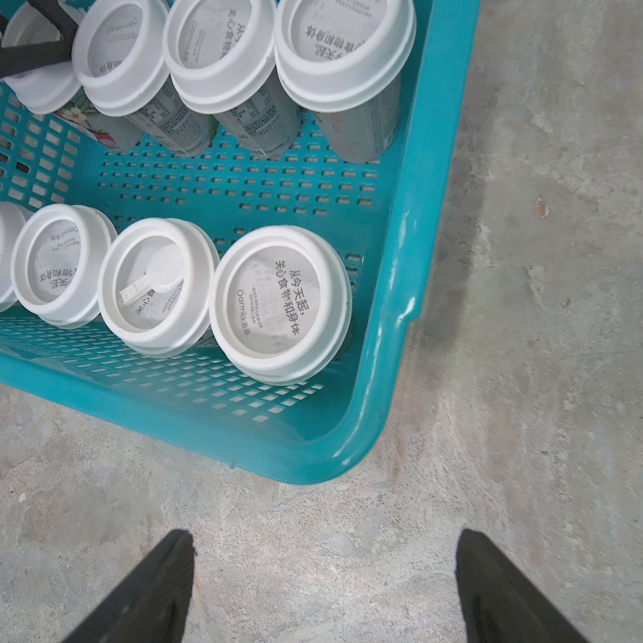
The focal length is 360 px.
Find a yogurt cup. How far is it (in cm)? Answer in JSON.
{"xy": [345, 43], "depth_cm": 18.7}
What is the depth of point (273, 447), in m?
0.133
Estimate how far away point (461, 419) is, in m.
0.213
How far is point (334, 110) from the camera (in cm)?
18.8
